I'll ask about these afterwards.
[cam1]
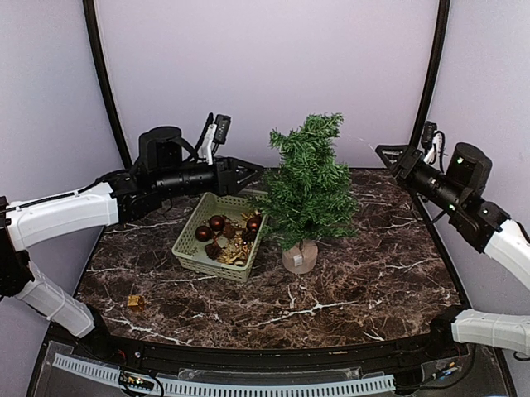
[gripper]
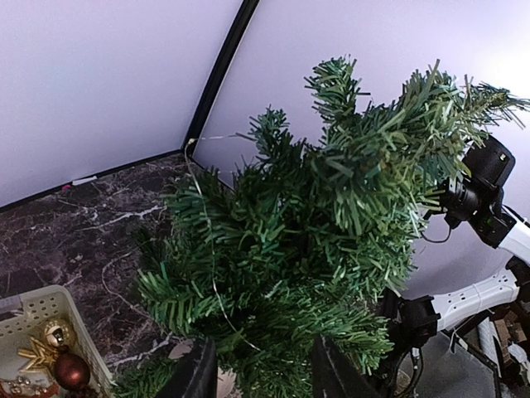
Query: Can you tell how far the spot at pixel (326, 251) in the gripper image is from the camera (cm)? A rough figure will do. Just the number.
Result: 16
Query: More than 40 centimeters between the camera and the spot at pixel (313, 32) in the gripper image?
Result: yes
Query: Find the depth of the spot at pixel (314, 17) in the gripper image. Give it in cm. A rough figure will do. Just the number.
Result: 59
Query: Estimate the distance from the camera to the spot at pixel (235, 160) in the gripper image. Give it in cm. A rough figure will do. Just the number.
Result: 84
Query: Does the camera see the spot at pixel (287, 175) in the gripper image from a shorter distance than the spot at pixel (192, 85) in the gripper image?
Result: yes
